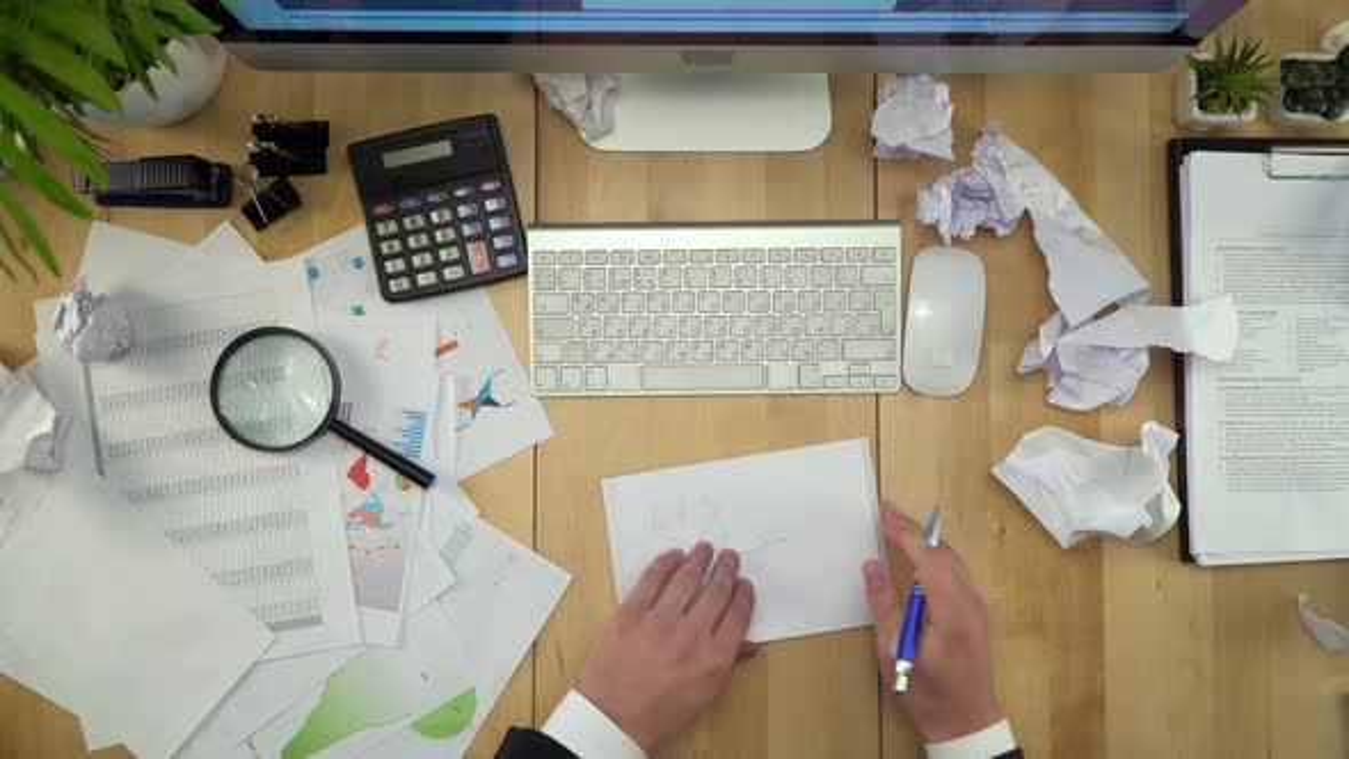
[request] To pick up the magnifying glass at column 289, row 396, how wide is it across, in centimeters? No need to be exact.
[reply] About 9 centimeters.
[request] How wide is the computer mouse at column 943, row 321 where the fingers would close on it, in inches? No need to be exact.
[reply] About 2 inches.
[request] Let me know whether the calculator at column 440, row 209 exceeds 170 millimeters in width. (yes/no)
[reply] No.
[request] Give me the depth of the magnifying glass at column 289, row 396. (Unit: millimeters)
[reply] About 931 millimeters.
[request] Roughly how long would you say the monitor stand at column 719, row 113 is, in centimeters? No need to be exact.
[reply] About 18 centimeters.
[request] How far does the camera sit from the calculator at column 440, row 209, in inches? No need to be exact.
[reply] About 37 inches.
